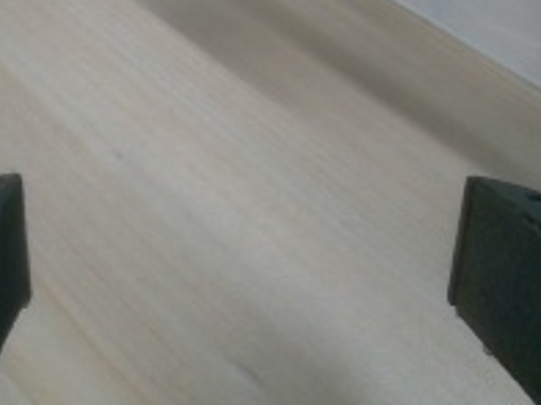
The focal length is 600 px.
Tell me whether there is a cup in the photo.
No, there isn't.

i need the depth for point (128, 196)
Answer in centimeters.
About 16.6 cm

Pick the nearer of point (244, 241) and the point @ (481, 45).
Point (244, 241)

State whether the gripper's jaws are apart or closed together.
The gripper's jaws are apart.

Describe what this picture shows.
The picture shows a blurry, pale wood-grained surface with a dark gripper jaw at each side and a lighter greyish area in the top right corner.

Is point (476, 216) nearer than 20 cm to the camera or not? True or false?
True

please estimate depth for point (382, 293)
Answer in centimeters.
About 16.0 cm

